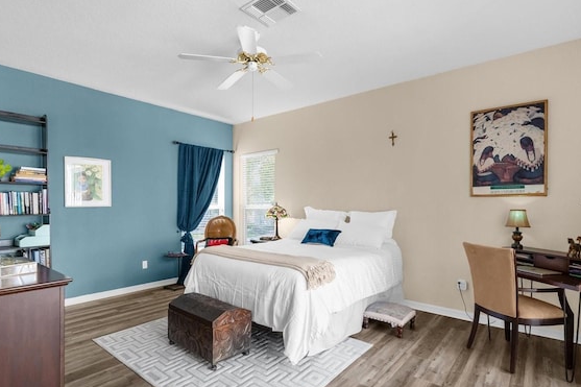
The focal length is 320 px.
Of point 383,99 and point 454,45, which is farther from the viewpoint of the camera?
point 383,99

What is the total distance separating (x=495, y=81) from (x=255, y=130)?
3.69 meters

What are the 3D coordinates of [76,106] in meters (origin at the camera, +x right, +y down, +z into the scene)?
(-2.71, -1.09, 4.08)

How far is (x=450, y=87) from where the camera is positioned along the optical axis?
12.5 feet

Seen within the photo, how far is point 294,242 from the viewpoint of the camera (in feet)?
14.0

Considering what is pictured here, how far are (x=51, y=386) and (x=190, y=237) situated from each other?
3.54 m

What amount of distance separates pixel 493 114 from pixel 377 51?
56.2 inches

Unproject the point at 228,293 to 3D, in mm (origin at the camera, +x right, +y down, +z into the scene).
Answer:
(-580, 943, 2997)

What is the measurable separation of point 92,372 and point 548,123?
4.59 meters

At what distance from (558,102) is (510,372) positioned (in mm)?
2507

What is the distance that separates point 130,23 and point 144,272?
11.1 feet

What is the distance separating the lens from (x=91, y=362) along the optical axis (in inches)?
101

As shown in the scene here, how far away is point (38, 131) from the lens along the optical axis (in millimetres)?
3778

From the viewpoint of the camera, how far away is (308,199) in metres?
5.11

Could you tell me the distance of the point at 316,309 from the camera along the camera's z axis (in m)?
2.60

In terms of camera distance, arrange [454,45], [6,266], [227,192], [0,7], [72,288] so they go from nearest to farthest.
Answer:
[6,266]
[0,7]
[454,45]
[72,288]
[227,192]

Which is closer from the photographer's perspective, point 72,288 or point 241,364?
point 241,364

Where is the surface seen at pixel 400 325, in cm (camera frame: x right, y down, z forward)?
(104, 127, 306)

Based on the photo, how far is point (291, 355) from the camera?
8.03 ft

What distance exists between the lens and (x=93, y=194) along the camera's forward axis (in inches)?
166

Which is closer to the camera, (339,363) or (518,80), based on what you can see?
(339,363)

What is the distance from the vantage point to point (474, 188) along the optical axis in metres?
3.61

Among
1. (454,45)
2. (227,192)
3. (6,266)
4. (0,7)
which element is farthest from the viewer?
(227,192)
